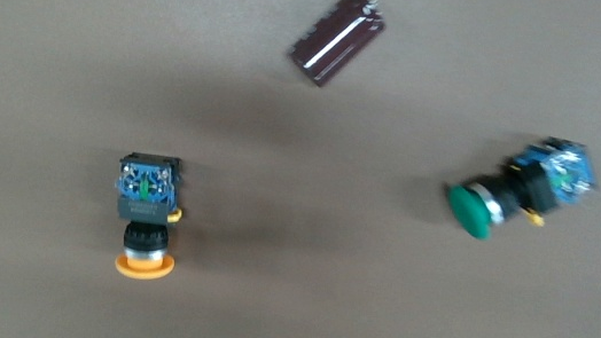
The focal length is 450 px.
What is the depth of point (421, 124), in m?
0.29
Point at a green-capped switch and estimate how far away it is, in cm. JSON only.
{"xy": [516, 191], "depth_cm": 27.7}
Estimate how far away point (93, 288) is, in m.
0.33
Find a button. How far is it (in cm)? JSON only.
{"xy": [146, 222], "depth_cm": 29.1}
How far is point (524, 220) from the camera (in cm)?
30.5
